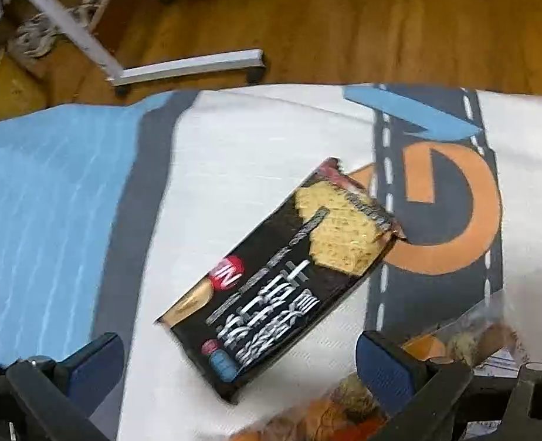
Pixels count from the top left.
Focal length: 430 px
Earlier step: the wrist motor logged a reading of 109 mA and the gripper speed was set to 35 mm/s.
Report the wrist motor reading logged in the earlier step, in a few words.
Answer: 109 mA
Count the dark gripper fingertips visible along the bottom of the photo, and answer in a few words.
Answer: Two fingertips
Looking at this photo, what's the depth of the point at (149, 38)? Answer in mm. Leave out the unit.
Answer: 1030
Would you say the black cracker packet at pixel (279, 279) lies more than 400 mm from where the camera is?
Answer: no
distance from camera to the point at (319, 348)? Answer in mm. Leave out the unit.
Answer: 190
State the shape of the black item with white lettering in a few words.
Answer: A rectangle
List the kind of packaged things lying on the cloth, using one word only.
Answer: Packets
